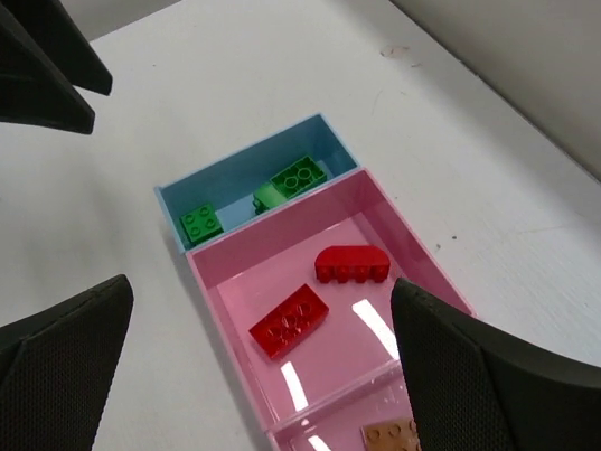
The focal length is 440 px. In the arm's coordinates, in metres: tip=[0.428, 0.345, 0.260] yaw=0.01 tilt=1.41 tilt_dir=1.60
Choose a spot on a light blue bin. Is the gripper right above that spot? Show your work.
Light blue bin: at (226, 185)
Spot straight below the gripper: (304, 405)
Offset right in the image ~ -0.069 m
Offset up in the image ~ 0.198 m
Image right, in the arm's axes = (cos(yaw), sin(yaw)) = (cos(0.01), sin(0.01)) = (1.000, 0.010)
Image up, in the arm's axes = (-sin(yaw), cos(yaw)) = (-0.010, 1.000)
Move = offset right * image right + offset up * image up = -0.069 * (1.000, 0.010) + 0.198 * (-0.010, 1.000) = (-0.071, 0.197) m
New position = tip + move = (0.428, 0.345) + (-0.071, 0.197) = (0.357, 0.542) m
Distance to move = sqrt((-0.071)**2 + 0.197**2) = 0.209 m
Lined up (within 0.02 m)? 0.209 >= 0.02, so no
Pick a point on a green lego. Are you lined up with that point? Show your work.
Green lego: at (202, 226)
Spot straight below the gripper: (304, 405)
Offset right in the image ~ -0.093 m
Offset up in the image ~ 0.160 m
Image right, in the arm's axes = (cos(yaw), sin(yaw)) = (cos(0.01), sin(0.01)) = (1.000, 0.010)
Image up, in the arm's axes = (-sin(yaw), cos(yaw)) = (-0.010, 1.000)
Move = offset right * image right + offset up * image up = -0.093 * (1.000, 0.010) + 0.160 * (-0.010, 1.000) = (-0.095, 0.159) m
New position = tip + move = (0.428, 0.345) + (-0.095, 0.159) = (0.333, 0.504) m
Distance to move = sqrt((-0.095)**2 + 0.159**2) = 0.185 m
Lined up (within 0.02 m)? 0.185 >= 0.02, so no
